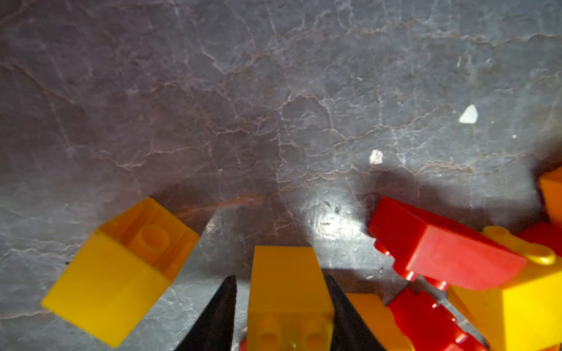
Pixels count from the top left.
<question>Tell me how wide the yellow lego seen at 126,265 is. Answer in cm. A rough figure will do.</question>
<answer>3</answer>
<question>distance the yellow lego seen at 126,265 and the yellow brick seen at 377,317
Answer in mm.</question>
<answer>118</answer>
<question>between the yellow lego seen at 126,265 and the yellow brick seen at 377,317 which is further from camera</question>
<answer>yellow brick</answer>
